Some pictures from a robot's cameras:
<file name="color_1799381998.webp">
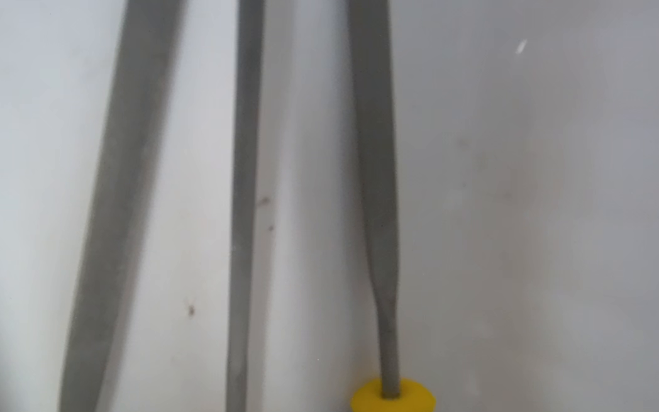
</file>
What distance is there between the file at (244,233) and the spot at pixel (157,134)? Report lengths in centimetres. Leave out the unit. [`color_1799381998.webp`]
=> 2.1
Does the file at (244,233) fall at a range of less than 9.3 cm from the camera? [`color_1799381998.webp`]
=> yes
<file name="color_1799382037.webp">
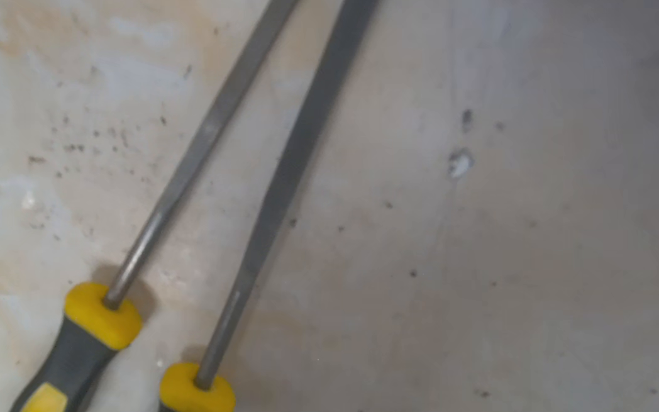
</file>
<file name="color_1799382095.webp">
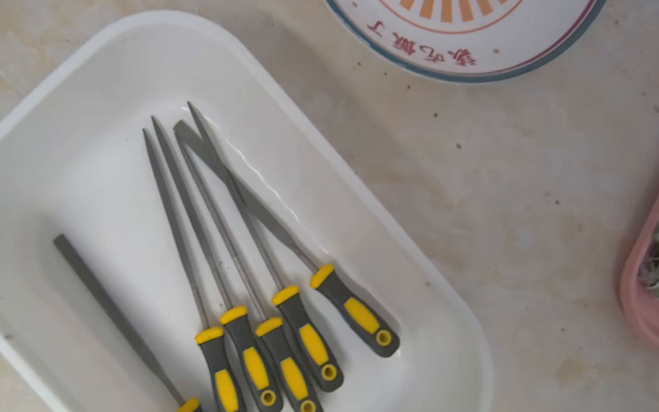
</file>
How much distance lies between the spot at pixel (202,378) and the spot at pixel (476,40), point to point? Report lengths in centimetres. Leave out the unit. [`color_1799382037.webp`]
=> 7.9
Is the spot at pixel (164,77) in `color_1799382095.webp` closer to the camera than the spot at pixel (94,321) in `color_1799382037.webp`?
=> no
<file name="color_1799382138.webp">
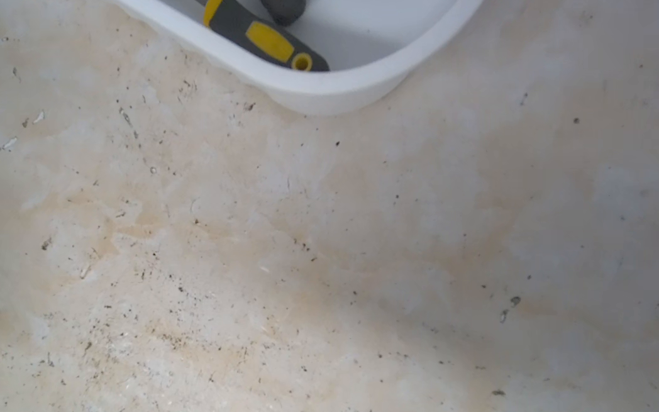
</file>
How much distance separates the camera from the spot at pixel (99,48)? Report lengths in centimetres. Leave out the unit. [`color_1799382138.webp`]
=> 20.0
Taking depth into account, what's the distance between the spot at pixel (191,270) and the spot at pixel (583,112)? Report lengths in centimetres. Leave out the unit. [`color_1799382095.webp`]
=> 26.3
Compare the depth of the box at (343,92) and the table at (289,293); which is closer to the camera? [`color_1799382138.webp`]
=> box
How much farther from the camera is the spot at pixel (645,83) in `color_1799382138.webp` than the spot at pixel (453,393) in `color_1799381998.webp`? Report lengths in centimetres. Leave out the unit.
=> 8.9
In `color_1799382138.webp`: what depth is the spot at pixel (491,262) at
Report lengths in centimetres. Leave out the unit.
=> 19.1
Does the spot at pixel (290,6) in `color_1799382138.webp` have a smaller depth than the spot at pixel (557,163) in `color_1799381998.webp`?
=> no
